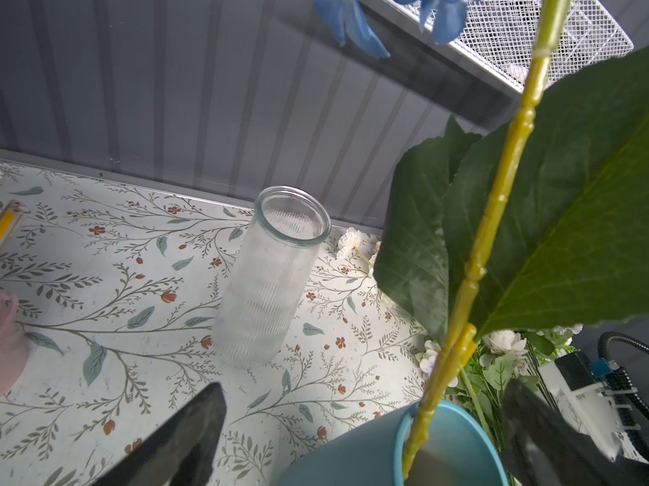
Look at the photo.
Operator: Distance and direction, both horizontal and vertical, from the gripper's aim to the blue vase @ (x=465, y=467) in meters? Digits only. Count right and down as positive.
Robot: [+0.062, +0.099]
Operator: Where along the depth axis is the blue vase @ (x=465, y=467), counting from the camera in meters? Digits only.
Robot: 0.164
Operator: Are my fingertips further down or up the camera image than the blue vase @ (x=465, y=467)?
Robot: up
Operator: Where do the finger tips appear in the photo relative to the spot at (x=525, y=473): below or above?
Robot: above
